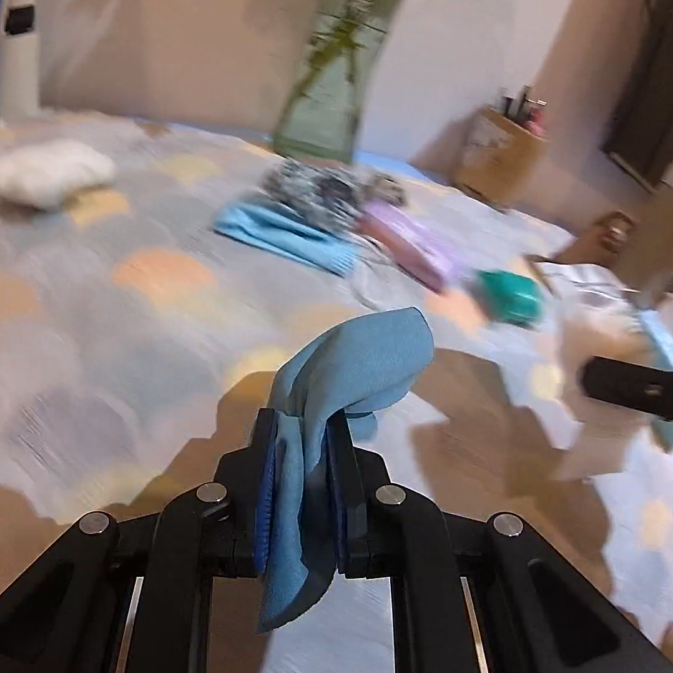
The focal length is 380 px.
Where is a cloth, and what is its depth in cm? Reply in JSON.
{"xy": [263, 223], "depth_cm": 24.9}
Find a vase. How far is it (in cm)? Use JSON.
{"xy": [311, 116], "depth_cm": 35.5}
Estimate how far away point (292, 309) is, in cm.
21.5
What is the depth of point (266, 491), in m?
0.077
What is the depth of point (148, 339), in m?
0.174
